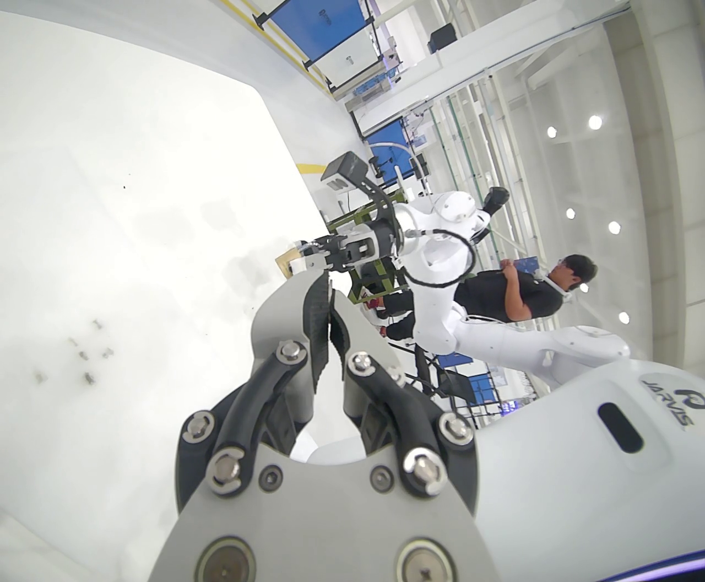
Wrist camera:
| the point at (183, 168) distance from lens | 0.4 m |
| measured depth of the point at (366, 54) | 3.9 m |
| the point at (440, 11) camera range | 4.0 m |
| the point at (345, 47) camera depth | 3.6 m |
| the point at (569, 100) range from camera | 3.5 m |
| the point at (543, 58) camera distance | 3.5 m |
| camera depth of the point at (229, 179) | 0.5 m |
